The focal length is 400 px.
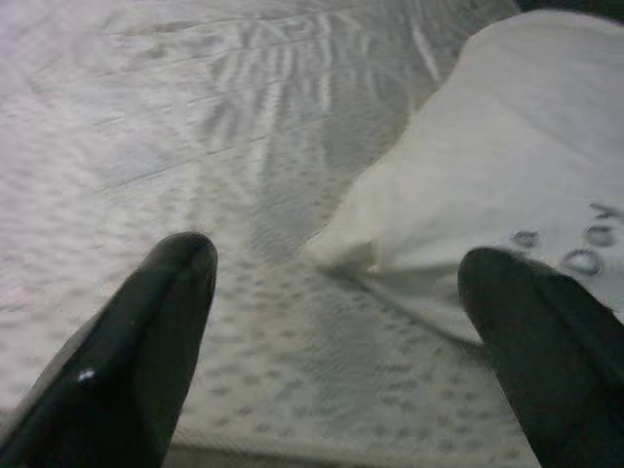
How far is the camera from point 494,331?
0.089 meters

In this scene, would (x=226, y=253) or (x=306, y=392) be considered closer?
(x=306, y=392)

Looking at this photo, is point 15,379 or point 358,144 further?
point 358,144

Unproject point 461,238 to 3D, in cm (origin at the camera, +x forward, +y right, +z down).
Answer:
(29.7, 10.7, 0.1)

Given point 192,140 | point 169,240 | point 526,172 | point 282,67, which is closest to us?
point 169,240

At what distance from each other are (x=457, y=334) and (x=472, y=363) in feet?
0.122

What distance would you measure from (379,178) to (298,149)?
0.163 metres

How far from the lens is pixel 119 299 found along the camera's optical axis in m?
0.068

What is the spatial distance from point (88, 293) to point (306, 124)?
324 millimetres

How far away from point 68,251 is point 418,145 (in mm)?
313

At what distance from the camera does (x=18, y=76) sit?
1.497 feet

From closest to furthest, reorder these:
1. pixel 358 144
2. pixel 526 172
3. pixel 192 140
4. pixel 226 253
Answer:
pixel 526 172 → pixel 226 253 → pixel 192 140 → pixel 358 144

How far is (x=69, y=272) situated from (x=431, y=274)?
286 millimetres

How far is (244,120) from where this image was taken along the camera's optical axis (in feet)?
1.612

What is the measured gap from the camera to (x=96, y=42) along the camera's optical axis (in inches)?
21.02

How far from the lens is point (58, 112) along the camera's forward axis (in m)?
0.433

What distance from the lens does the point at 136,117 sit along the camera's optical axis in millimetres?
453

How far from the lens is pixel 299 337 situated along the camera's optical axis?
322mm

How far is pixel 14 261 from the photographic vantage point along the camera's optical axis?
31.3cm

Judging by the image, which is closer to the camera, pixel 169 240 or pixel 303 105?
pixel 169 240

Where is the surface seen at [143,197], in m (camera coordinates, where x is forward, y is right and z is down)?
(0.381, -0.166, -0.038)

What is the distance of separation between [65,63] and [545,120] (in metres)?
0.540

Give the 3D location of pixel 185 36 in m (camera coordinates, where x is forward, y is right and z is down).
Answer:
(0.595, -0.198, -0.302)
